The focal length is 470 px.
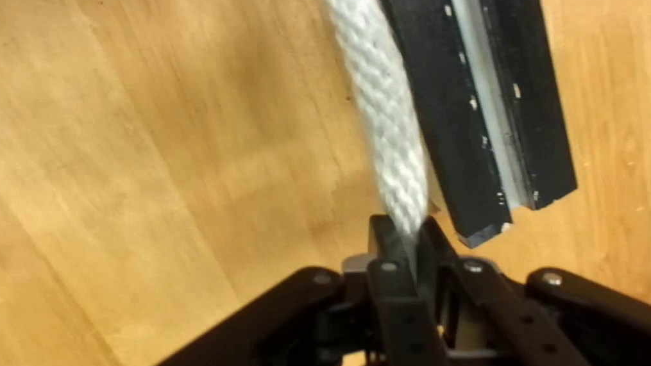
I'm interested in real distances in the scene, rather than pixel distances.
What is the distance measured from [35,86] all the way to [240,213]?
0.117 meters

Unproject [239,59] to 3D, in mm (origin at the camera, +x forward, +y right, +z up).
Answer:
(242, -44, 63)

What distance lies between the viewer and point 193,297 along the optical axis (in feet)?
0.899

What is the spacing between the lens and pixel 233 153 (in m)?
0.255

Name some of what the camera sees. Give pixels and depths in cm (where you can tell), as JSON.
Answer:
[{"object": "white rope", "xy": [382, 99]}, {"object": "black bar", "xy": [446, 93], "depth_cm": 21.3}]

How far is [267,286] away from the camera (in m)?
0.284

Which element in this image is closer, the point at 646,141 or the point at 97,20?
the point at 97,20

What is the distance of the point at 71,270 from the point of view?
252 mm

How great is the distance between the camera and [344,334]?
0.396 ft

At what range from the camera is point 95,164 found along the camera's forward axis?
0.239 metres

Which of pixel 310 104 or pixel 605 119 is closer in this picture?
pixel 310 104

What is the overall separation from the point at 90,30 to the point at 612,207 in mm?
347

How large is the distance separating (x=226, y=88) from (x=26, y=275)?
145mm

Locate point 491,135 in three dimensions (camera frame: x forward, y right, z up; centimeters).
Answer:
(22.7, 7.9, 2.3)

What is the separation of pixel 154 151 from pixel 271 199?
0.068 meters

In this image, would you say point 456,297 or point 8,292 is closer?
point 456,297

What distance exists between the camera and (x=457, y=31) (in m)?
0.206

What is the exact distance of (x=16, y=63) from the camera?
0.714ft
